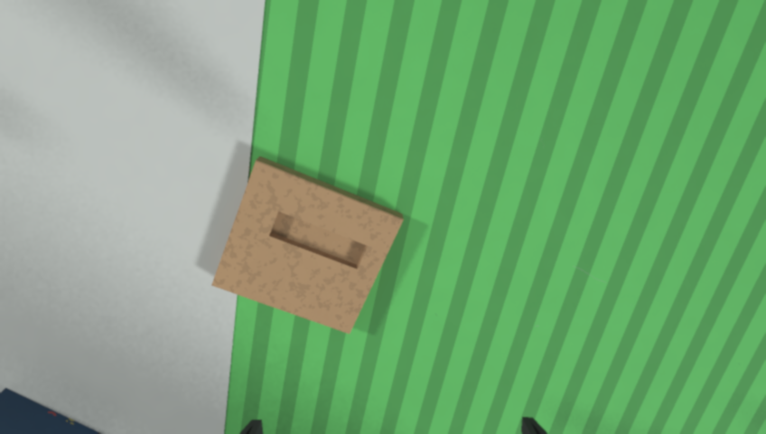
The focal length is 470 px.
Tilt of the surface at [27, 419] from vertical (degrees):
0
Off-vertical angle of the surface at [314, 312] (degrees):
90
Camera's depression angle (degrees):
71
